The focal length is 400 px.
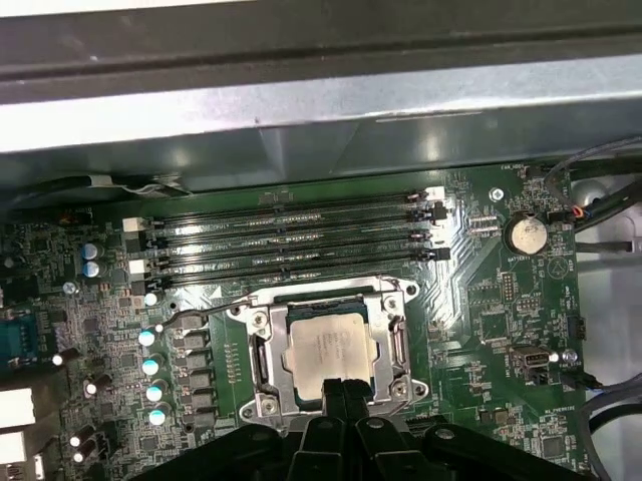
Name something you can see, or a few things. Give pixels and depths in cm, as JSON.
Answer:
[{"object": "cpu cover", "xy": [263, 352], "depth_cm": 20.7}, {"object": "green motherboard", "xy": [482, 311], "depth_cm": 21.8}]

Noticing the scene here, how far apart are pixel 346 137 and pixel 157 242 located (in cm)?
12.2

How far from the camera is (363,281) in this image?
0.694 ft

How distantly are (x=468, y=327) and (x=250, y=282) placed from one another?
0.399 ft

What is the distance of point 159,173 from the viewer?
0.541 feet

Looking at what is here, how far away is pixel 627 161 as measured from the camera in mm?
236

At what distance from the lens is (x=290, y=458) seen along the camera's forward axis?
4.17 inches

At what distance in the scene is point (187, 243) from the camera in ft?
0.670

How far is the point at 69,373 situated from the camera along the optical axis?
0.205 metres

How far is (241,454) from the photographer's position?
0.318 ft

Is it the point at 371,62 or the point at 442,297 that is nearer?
the point at 371,62

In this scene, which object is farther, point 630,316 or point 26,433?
point 630,316

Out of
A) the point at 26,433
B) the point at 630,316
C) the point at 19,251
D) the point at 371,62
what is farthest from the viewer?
the point at 630,316

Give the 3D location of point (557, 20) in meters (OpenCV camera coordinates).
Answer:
(0.037, -0.035, 0.062)

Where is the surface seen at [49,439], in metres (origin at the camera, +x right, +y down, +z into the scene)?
(-0.134, 0.097, 0.196)

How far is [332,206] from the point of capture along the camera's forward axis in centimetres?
20.9

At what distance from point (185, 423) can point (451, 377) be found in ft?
0.480
